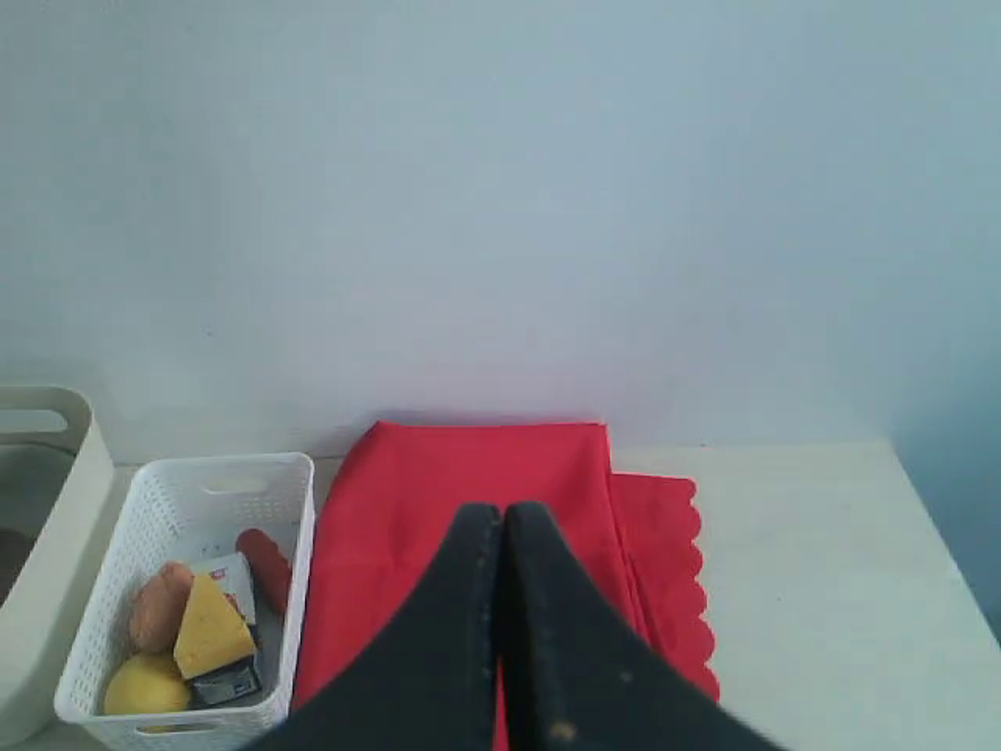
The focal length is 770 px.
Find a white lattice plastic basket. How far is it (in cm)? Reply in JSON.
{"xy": [185, 512], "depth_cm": 69.3}
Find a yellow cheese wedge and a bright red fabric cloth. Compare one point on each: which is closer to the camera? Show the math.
Yellow cheese wedge: pixel (213, 637), depth ≈ 54.5 cm
Bright red fabric cloth: pixel (404, 477), depth ≈ 70.1 cm
Compare the depths: 54.5 < 70.1
Closer to the camera: yellow cheese wedge
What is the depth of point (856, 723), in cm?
58.4
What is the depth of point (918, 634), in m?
0.634
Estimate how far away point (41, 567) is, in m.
0.533
